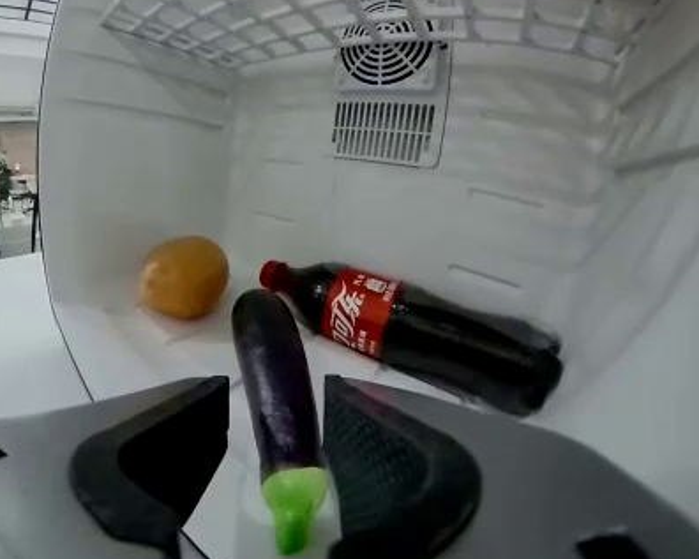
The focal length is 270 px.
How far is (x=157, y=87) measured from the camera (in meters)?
0.161

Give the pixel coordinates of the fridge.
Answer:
(154, 113)

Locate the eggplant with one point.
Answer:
(276, 385)

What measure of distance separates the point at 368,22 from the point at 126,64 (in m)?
0.202

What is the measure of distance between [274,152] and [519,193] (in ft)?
0.735

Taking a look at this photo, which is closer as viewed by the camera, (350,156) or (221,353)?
(221,353)

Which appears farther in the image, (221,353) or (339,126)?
(339,126)

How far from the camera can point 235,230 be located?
29.8 cm

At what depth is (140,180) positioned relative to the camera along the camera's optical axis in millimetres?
184

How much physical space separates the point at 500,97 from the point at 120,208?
327mm

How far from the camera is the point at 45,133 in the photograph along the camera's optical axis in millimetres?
96

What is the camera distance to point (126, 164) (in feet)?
0.545

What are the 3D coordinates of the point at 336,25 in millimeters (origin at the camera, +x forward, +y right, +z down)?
(145, 2, -182)

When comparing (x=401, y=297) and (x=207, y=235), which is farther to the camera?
(x=207, y=235)

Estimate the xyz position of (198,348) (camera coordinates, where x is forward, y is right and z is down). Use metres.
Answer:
(0.172, -0.107, 0.054)

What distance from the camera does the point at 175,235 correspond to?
241 millimetres

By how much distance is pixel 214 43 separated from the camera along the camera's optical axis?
6.36 inches

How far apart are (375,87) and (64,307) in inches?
13.31

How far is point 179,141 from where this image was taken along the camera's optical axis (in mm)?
205
